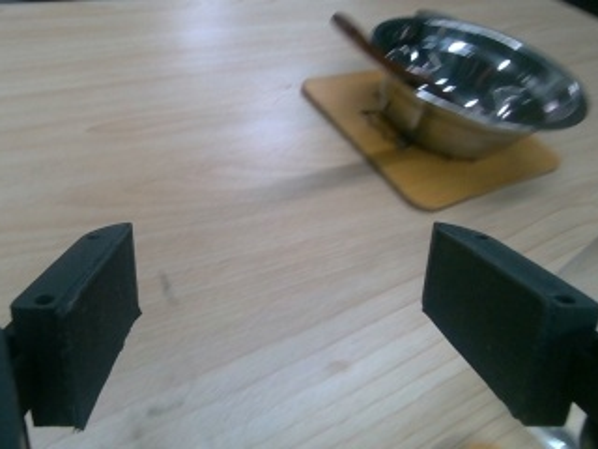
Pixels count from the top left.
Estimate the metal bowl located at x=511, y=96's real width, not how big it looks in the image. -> The metal bowl located at x=511, y=96: about 4.7 in.
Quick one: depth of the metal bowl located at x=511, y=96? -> Roughly 11.0 in from the viewpoint.
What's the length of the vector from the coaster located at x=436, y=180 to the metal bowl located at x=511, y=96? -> Estimated: 3.9 in.
